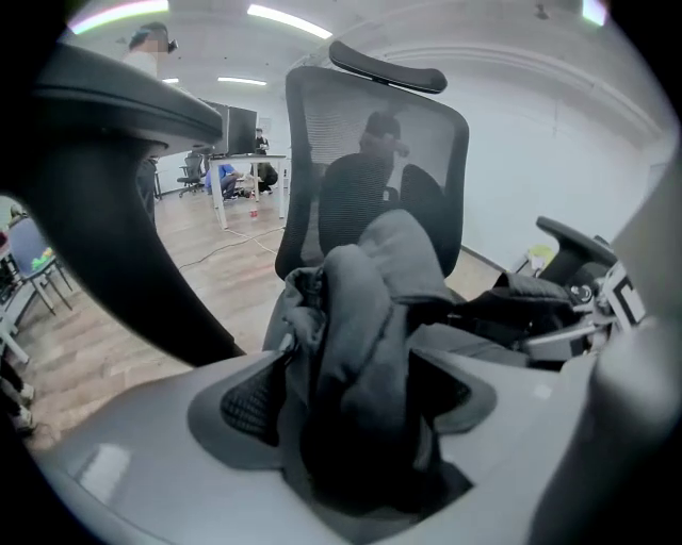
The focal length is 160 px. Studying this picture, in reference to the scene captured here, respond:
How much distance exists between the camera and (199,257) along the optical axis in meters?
1.073

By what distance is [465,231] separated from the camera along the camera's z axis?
2.023 m

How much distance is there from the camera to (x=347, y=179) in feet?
1.005

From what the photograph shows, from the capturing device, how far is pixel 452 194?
0.360 meters

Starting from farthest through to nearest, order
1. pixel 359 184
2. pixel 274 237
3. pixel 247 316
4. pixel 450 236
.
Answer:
pixel 274 237 → pixel 247 316 → pixel 450 236 → pixel 359 184

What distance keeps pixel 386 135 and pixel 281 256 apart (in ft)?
1.210

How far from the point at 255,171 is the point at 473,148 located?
3418mm

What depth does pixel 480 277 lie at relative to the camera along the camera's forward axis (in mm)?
1476

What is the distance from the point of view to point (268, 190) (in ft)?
10.288

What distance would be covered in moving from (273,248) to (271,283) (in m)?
0.482

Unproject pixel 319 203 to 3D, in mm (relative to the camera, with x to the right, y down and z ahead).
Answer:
(-49, -135, 304)

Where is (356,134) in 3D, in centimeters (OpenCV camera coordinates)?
(2.8, -30.2, 29.0)

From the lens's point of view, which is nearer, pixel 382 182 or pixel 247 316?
pixel 382 182

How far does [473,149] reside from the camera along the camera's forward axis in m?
1.559

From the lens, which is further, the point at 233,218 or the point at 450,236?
the point at 233,218

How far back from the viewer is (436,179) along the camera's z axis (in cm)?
34.9

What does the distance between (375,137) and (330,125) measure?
4.10 inches
